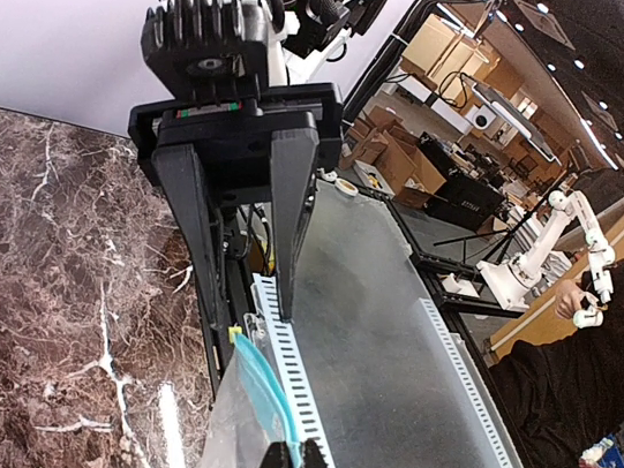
Along the viewing direction, how far away is the spot at column 321, row 307?
1) 228.6 cm
2) 57.7 cm
3) 144.5 cm
4) 91.3 cm
Answer:
2)
Measure how far the spot at column 321, row 307 and the spot at column 569, row 89 are from each other.
1) 561.8 cm
2) 271.1 cm
3) 1164.1 cm
4) 2412.2 cm
Answer:
1)
What is the depth value of the spot at column 195, row 322?
1) 43.4 cm
2) 86.0 cm
3) 21.9 cm
Answer:
1)
Can you tell how far the spot at column 536, row 466 is from the camera?
1) 130.2 cm
2) 68.1 cm
3) 35.6 cm
4) 18.6 cm
Answer:
2)
Which is more close to camera, the spot at column 119, row 429 or the spot at column 608, row 69?
1) the spot at column 608, row 69
2) the spot at column 119, row 429
Answer:
2)
